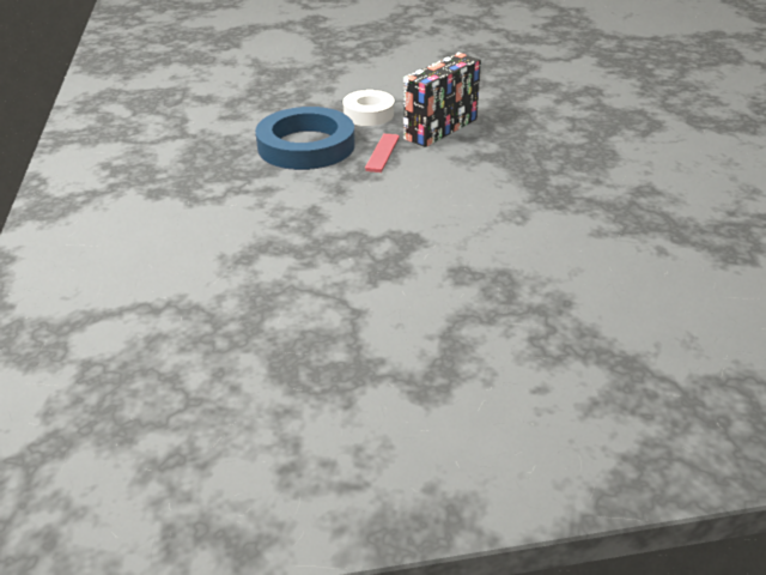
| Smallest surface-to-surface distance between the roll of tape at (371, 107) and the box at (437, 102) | 1.8 in |
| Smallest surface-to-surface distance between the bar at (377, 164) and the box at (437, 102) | 0.2 in |
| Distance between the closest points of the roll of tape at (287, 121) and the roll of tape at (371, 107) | 0.9 in |
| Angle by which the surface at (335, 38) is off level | 0° |
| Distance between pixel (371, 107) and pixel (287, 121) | 4.1 in |
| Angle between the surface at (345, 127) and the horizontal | 1° |
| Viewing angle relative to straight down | 52° |
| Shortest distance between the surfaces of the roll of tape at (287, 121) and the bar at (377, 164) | 1.0 in |
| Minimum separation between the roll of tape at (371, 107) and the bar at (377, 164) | 1.3 in |
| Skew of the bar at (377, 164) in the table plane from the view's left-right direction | 76° |
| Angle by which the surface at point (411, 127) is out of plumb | 0° |
